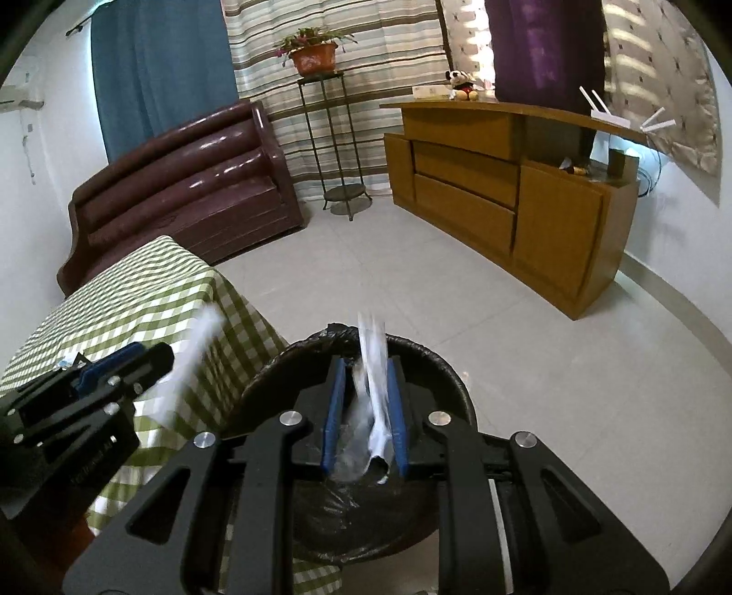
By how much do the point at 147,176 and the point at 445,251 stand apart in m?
2.146

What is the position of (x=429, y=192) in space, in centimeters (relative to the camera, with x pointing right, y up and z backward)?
(32.0, 52.4, -134.3)

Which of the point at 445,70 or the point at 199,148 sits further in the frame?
the point at 199,148

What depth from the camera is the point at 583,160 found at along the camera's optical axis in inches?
28.92

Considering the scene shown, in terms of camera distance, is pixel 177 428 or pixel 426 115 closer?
pixel 177 428

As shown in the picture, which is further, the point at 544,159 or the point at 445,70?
the point at 445,70

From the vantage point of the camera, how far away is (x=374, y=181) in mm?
1895

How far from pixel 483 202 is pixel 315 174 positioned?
1398mm

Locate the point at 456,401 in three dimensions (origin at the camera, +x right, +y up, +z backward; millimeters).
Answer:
(74, -87, -212)

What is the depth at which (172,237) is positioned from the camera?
1.357 m

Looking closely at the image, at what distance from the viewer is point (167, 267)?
39.6 cm

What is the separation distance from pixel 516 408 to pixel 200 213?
1.838 meters

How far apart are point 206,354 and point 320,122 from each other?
1918 mm

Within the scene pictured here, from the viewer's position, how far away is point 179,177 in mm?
1637

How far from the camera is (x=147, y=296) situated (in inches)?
10.71

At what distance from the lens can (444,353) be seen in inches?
33.59

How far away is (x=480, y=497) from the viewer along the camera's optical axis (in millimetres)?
47
